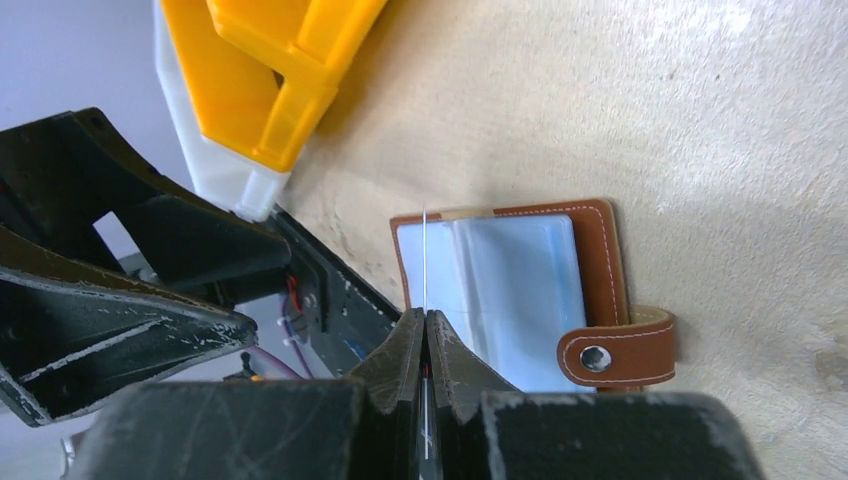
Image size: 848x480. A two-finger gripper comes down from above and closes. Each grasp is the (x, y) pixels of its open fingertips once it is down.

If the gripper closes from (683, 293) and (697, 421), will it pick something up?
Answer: No

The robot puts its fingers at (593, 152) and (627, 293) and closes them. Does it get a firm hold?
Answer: No

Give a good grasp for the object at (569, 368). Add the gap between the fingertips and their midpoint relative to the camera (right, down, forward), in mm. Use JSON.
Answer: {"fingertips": [[614, 286], [626, 399]], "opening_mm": 41, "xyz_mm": [65, 34, 148]}

